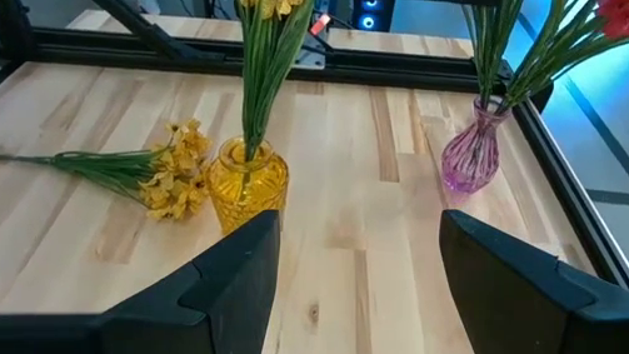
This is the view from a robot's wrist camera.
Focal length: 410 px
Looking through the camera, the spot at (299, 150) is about 50 cm away.
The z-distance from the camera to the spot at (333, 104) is 57 cm.
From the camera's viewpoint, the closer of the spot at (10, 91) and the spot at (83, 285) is the spot at (83, 285).
